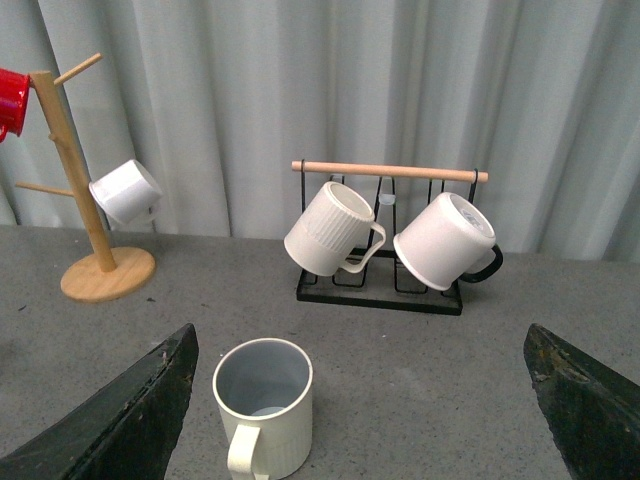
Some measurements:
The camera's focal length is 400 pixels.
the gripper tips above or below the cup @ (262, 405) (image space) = above
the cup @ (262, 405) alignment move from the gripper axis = left by 6.7 centimeters, down by 27.1 centimeters
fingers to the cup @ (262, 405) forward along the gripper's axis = 18.9 centimeters
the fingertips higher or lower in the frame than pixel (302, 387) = higher
